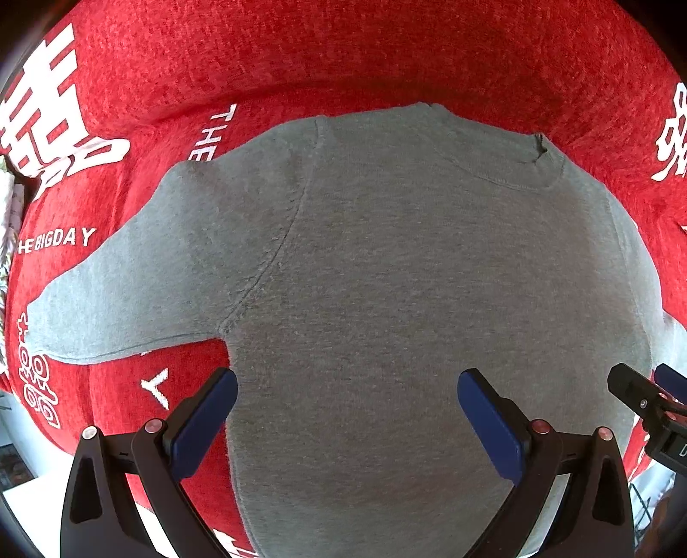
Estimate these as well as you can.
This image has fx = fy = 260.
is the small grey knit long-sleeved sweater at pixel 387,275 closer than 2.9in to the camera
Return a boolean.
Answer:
false
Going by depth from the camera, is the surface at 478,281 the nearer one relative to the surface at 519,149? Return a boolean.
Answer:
true
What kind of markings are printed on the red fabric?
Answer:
White letters and characters
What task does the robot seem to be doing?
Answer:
Handling or folding a garment
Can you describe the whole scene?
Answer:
A grey long-sleeved top is spread out on a red cloth printed with white lettering and characters. Dark gripper jaws with blue pads reach in from the bottom of the view, and part of another dark device shows at the right edge.
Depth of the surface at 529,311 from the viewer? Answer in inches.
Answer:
5.5in
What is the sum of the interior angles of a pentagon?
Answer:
The interior angles of a pentagon add up to 540 degrees.
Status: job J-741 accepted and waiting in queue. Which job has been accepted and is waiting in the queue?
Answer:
J-741
